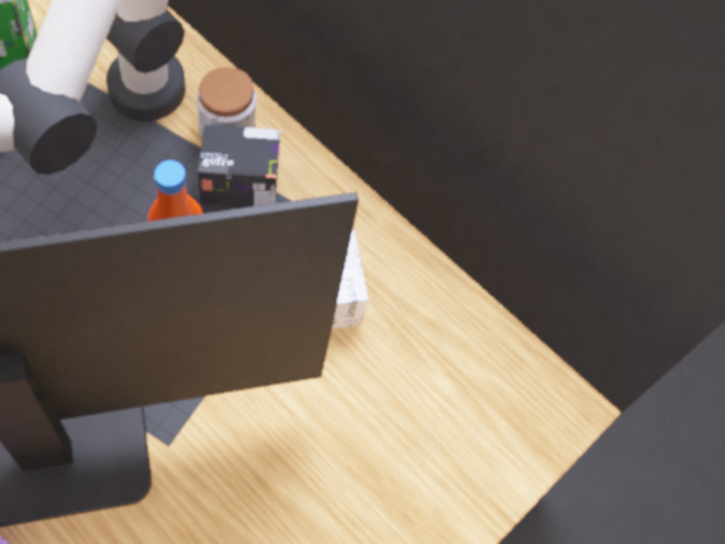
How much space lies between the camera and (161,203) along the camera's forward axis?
3.299ft

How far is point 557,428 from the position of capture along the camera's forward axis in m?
1.147

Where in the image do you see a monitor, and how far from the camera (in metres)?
(5, 350), 0.814 metres

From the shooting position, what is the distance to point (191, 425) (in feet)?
3.602

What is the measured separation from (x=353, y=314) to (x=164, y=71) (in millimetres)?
405

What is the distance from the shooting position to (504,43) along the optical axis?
1.095 meters

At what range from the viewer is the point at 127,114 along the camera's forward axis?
4.120 feet

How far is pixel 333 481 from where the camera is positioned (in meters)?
1.089

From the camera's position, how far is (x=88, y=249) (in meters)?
0.689

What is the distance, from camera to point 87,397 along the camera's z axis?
0.956 metres

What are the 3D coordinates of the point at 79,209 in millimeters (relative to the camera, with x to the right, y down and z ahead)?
(-357, -78, 1201)

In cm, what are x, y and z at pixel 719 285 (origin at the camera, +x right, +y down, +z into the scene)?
(38.5, 1.4, 110.0)
